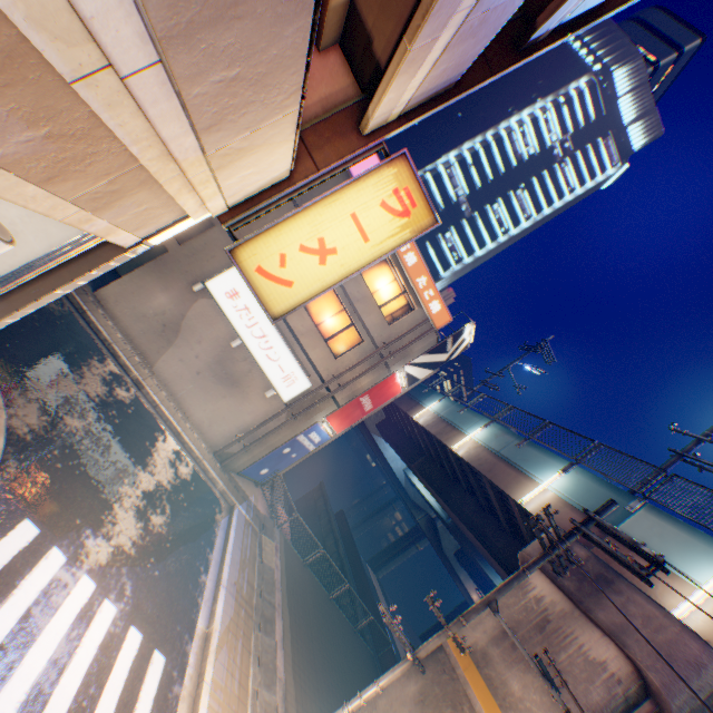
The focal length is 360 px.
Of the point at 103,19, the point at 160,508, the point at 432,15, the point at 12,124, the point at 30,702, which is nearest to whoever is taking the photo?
the point at 103,19

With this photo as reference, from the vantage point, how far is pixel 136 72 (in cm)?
210

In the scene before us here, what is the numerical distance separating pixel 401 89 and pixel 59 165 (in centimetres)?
406

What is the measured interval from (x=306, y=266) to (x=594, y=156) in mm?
61524

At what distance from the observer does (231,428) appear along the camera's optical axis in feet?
52.4

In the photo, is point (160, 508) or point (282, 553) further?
point (282, 553)

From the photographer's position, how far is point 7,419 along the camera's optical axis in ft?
24.0

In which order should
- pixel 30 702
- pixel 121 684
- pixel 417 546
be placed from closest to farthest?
pixel 30 702 → pixel 121 684 → pixel 417 546

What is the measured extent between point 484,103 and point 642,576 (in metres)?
53.6

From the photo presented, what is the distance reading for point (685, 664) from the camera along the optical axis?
689 centimetres

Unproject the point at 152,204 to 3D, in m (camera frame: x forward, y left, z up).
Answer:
(4.36, 2.50, 1.86)

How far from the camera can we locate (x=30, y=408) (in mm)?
8047

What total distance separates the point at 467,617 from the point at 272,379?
439 inches

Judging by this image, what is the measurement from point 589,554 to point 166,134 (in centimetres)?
1227

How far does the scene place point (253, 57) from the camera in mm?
2531

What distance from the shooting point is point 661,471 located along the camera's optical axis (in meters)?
11.9

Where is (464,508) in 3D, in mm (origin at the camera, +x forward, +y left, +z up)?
(18688, -5635, -7971)

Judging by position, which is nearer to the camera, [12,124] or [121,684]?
[12,124]

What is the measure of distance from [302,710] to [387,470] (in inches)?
1002

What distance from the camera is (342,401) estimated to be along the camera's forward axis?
56.6ft

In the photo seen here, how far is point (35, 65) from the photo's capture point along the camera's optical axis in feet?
6.43

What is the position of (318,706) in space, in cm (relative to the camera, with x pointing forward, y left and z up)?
(1109, 120, -1090)

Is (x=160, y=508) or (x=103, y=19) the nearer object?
(x=103, y=19)
